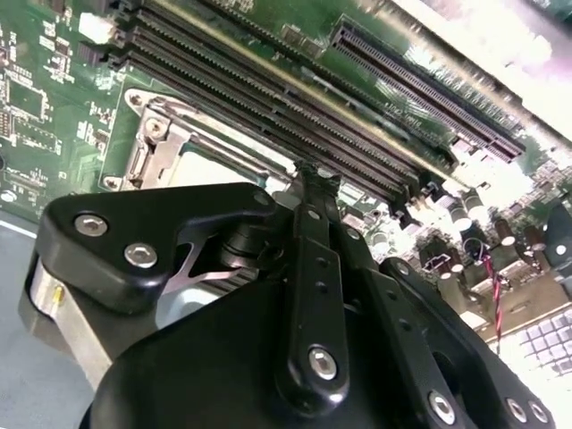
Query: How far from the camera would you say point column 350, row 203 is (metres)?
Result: 0.180
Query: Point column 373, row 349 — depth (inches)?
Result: 3.1
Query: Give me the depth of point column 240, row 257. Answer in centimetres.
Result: 10.9
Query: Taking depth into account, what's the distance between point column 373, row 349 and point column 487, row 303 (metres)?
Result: 0.148
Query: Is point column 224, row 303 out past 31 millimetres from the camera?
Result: Yes.
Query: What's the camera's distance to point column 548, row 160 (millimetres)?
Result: 152
